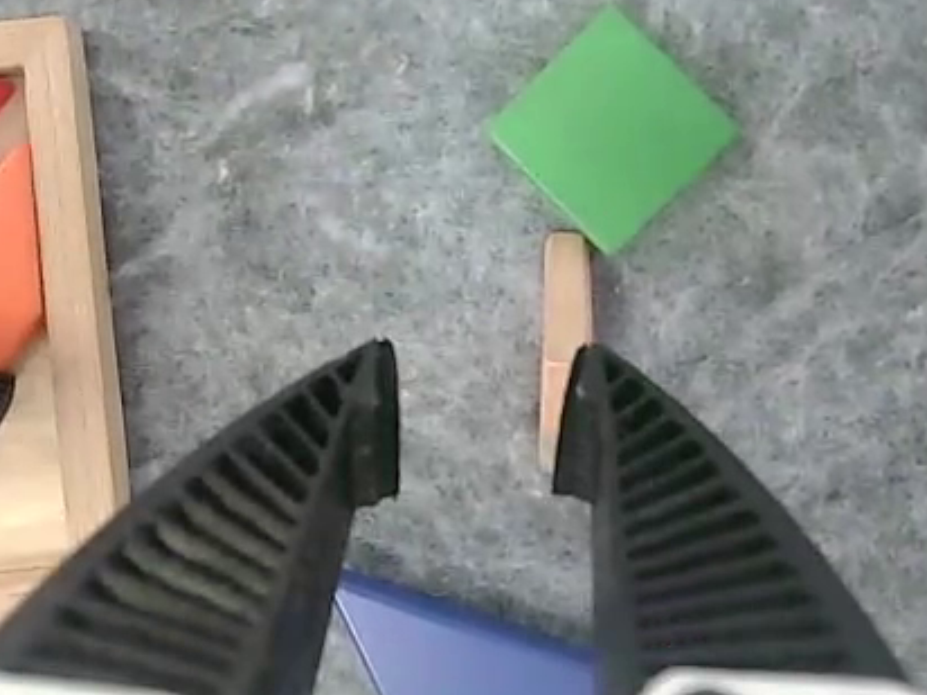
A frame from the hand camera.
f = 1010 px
Input: I'm wondering whether the green square is less wide than 2 centimetres.
Output: No.
Input: i need the depth for the blue triangle
Output: Estimated at 19.6 centimetres.
Input: What's the depth of the green square in this frame?
Output: 19.8 centimetres from the camera.
